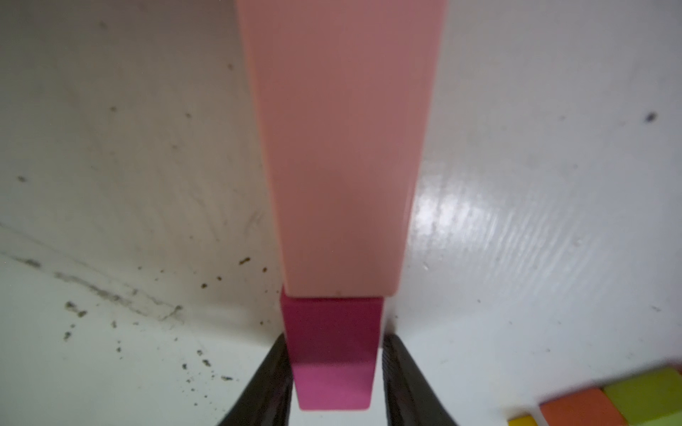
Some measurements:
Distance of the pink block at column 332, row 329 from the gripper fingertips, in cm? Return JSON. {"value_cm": 3.2}
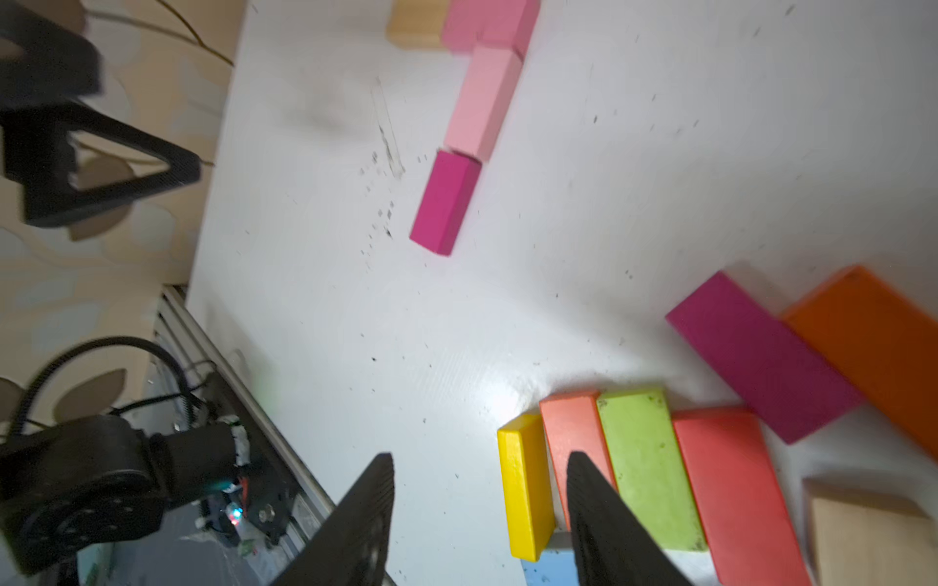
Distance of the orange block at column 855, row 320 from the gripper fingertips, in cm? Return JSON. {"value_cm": 14.1}
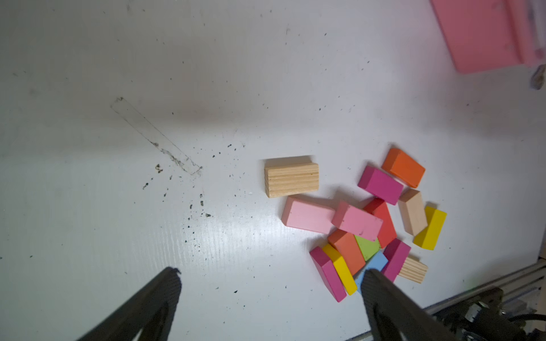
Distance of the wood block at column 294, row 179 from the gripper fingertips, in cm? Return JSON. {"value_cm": 11.8}
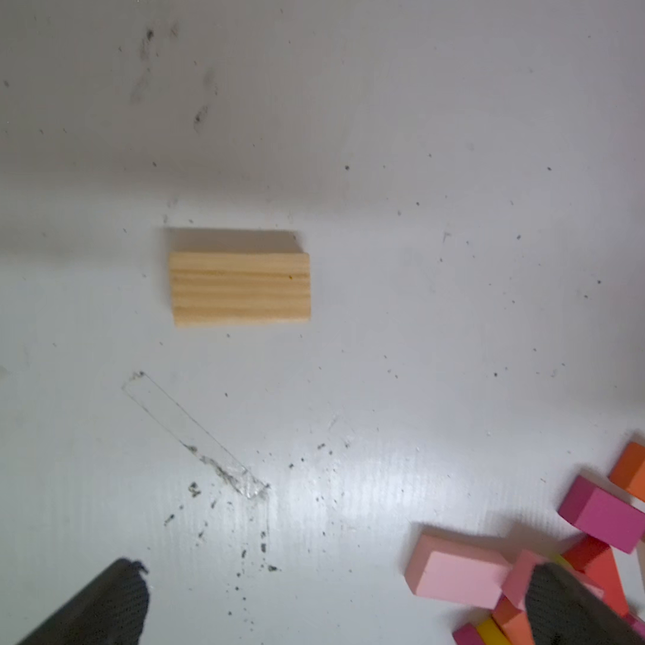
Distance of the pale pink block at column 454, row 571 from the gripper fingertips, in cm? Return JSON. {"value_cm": 17.1}
